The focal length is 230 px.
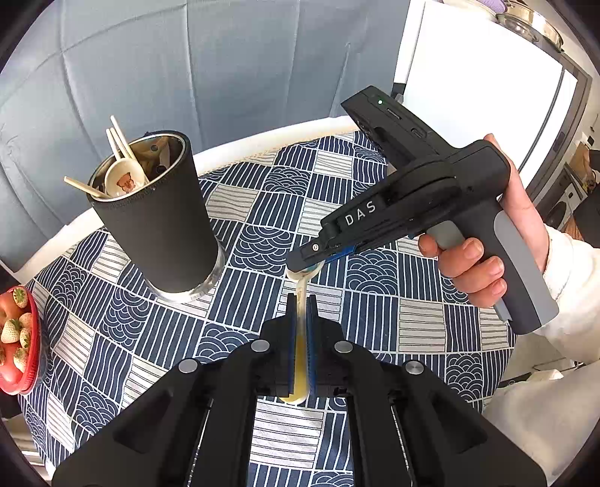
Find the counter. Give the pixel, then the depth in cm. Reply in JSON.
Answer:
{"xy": [263, 202], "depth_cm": 35.6}

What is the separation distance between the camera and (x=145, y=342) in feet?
0.693

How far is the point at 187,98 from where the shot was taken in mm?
309

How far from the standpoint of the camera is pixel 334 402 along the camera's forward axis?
0.199 m

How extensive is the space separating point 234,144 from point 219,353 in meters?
0.404

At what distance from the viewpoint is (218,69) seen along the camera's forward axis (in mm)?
298

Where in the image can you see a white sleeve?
(570, 270)

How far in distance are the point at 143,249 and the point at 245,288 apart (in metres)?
0.132

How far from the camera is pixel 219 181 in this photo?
1.236ft

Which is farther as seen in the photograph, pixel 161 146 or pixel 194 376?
pixel 161 146

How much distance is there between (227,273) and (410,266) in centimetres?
25.2

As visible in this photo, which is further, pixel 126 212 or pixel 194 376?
pixel 126 212

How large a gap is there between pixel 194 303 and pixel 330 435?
0.217 metres

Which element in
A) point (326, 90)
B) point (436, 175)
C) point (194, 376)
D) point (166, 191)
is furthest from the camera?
point (326, 90)

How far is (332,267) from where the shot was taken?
11.68 inches

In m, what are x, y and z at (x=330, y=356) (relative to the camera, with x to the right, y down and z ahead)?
(0.011, 0.041, 0.077)

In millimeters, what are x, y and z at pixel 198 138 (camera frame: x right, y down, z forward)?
(-197, -206, 387)

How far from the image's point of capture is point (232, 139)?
1.443ft

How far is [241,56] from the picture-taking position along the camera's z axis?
0.300 meters
